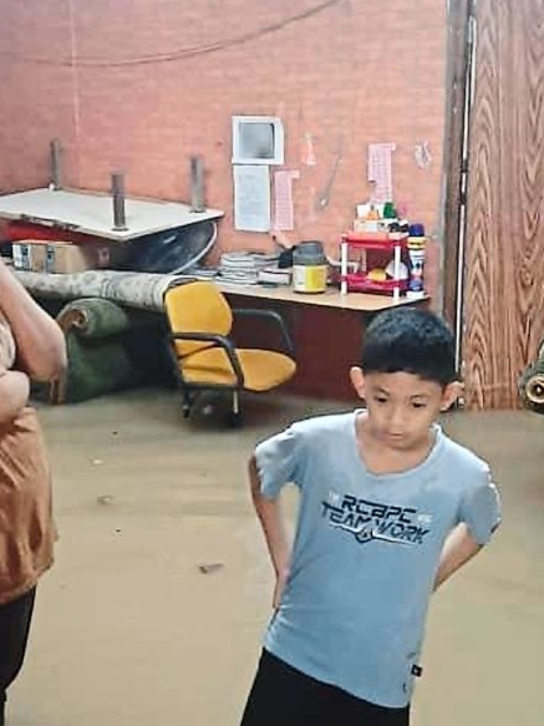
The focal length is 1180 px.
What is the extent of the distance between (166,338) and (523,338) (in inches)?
72.6

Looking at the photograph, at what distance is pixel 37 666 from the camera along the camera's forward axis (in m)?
3.33

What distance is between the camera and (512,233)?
598 cm

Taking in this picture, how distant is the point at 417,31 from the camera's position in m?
5.78

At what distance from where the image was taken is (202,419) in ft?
19.2

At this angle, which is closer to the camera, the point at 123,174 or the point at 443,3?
the point at 443,3

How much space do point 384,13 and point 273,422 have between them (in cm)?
206

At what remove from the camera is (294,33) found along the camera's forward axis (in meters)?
6.18

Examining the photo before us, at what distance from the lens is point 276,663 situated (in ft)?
7.13

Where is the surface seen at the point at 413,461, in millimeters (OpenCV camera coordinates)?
(250, 175, 2104)

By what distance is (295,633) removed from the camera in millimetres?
2155

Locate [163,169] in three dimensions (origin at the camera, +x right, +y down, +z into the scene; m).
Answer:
(-0.63, -1.12, 6.88)

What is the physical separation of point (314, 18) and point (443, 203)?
118cm

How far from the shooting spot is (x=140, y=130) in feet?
22.8

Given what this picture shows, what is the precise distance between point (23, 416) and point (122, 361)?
3.91 metres

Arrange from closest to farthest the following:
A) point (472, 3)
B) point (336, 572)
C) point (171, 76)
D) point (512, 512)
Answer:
point (336, 572) → point (512, 512) → point (472, 3) → point (171, 76)

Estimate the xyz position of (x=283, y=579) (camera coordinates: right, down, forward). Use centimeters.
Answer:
(2, 41, 223)

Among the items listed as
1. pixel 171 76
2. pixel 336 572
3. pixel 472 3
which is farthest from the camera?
pixel 171 76

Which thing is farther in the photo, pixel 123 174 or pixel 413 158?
pixel 123 174

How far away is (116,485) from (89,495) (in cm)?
15

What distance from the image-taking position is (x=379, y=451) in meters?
2.10

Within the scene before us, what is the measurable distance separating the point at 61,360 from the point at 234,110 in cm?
415

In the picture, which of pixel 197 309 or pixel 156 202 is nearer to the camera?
pixel 197 309
